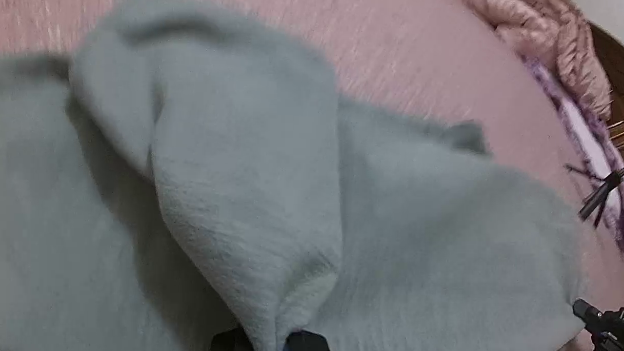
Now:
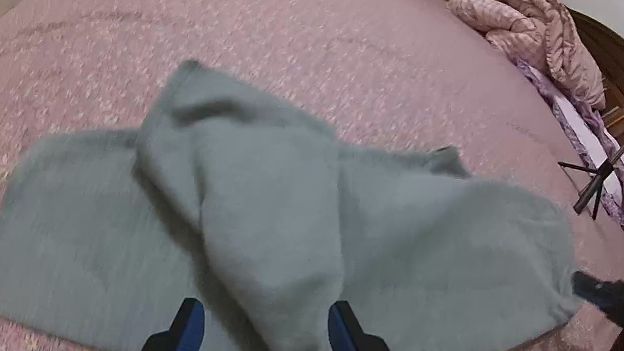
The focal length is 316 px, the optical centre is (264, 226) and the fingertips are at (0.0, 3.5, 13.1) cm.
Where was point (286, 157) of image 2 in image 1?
[272, 91]
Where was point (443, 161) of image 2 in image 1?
[464, 137]
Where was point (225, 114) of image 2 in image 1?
[193, 34]
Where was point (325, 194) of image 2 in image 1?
[322, 145]
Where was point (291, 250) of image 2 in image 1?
[276, 213]
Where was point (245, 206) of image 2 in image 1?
[216, 147]
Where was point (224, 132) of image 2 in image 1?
[191, 55]
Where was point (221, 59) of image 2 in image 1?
out of view
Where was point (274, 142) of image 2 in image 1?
[256, 72]
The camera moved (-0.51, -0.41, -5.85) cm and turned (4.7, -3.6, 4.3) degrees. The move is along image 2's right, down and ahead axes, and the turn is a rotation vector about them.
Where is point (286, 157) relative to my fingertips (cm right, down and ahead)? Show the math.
Match in image 1: (272, 91)
Lens distortion: too large to triangulate
Depth ≈ 19.6 cm
Right of the camera = (x - centre x) * depth / focal length = (286 - 264) * 19.6 / 316 = 1.4 cm
Down from the camera = (y - centre y) * depth / focal length = (157 - 226) * 19.6 / 316 = -4.3 cm
From the fingertips = (right, down, depth) - fingertips = (1.4, -4.3, 19.6) - (0.0, 3.5, 13.1) = (1.4, -7.8, 6.5) cm
Is that point where the fingertips would close? no
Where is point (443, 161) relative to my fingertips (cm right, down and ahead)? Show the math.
Match in image 1: (464, 137)
Lens distortion: too large to triangulate
Depth ≈ 26.7 cm
Right of the camera ≈ 17.4 cm
Down from the camera ≈ -6.4 cm
From the fingertips = (right, down, depth) - fingertips = (17.4, -6.4, 26.7) - (0.0, 3.5, 13.1) = (17.4, -9.9, 13.6) cm
Is that point where the fingertips would close? no
